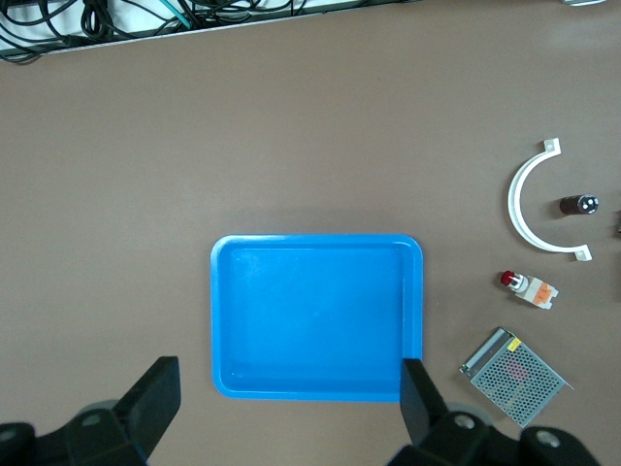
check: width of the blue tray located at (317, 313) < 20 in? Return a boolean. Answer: true
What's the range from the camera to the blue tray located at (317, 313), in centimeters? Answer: 62.1
